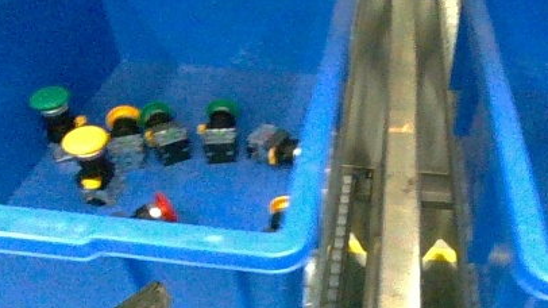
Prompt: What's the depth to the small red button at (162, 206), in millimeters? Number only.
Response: 512

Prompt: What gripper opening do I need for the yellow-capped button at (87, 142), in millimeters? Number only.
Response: 46

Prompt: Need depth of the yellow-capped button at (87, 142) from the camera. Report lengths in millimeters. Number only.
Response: 517

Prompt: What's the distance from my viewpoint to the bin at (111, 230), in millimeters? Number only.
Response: 297

